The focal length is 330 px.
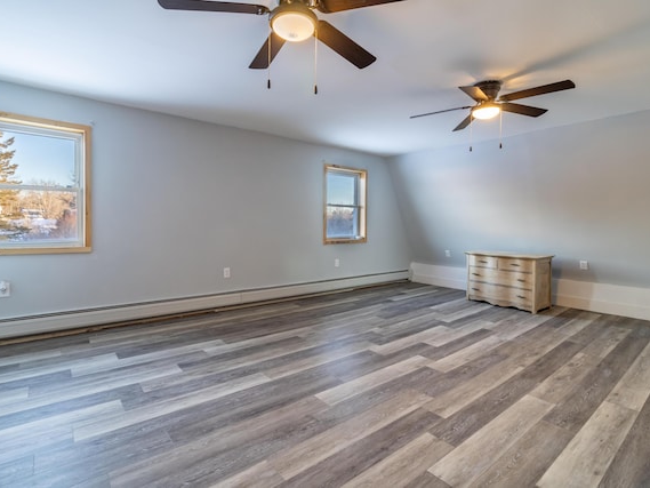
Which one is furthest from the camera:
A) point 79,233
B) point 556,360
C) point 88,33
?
point 79,233

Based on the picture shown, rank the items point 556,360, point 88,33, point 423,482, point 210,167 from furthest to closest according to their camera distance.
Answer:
point 210,167 → point 556,360 → point 88,33 → point 423,482

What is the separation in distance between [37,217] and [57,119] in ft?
3.27

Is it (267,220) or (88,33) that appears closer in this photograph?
(88,33)

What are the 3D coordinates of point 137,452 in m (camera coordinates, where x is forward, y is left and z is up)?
(1.65, 0.94, -1.04)

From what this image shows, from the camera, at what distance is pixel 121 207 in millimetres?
3624

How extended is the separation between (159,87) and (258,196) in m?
1.87

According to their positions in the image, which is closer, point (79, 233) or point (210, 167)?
point (79, 233)

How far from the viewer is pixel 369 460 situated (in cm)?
164

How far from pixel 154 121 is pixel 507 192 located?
473 cm

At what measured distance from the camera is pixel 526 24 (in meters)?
2.10

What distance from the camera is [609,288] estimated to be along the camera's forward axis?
4630 millimetres

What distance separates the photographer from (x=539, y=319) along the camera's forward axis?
422 centimetres

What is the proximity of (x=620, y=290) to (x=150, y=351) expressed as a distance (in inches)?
225

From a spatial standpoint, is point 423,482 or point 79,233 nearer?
point 423,482

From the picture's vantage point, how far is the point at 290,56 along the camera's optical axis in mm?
2490

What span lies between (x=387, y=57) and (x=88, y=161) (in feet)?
10.2

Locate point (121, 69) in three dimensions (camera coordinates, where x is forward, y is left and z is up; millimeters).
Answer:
(2720, 1679, 1443)

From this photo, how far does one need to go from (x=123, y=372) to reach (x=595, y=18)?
3.92 metres

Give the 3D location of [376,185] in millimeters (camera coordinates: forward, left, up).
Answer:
(6128, -932, 1064)

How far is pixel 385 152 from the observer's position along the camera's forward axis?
572 centimetres

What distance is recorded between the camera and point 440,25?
6.97ft

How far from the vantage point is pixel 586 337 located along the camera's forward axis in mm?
3553
